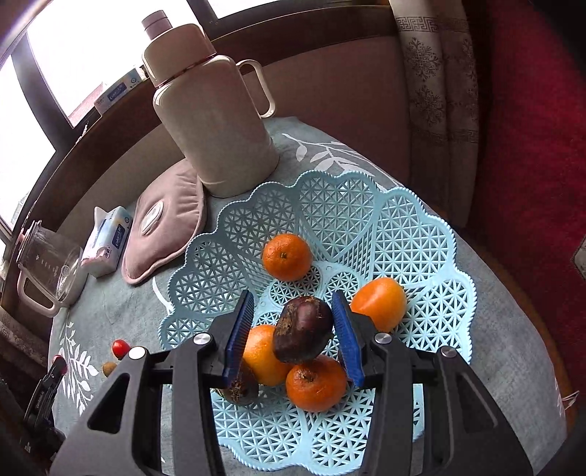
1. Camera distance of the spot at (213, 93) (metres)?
Approximately 0.206 metres.
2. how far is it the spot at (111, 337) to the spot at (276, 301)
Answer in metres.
About 0.264 metres, straight-line.
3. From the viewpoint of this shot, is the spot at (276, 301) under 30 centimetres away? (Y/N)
Y
